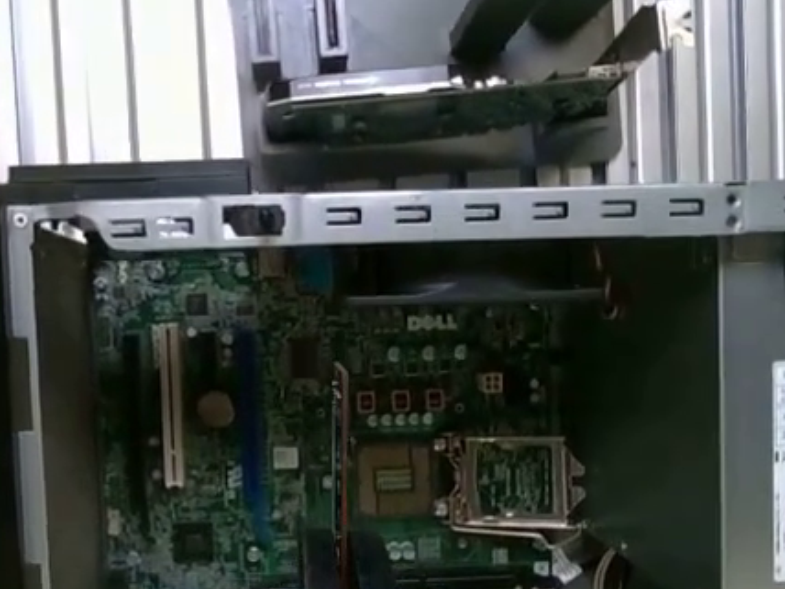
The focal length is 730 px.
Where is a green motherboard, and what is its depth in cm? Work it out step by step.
Position in the image: (221, 347)
Edge pixels: (102, 438), (556, 419)
Apparent size = √((556 - 102)² + (438 - 419)²) = 454 px
Real size ≈ 24.4 cm
Depth = focal length × real size / apparent size = 730 × 24.4 / 454 = 39.2 cm
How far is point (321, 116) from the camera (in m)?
0.331
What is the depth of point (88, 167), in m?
0.264
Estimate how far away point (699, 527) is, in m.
0.266
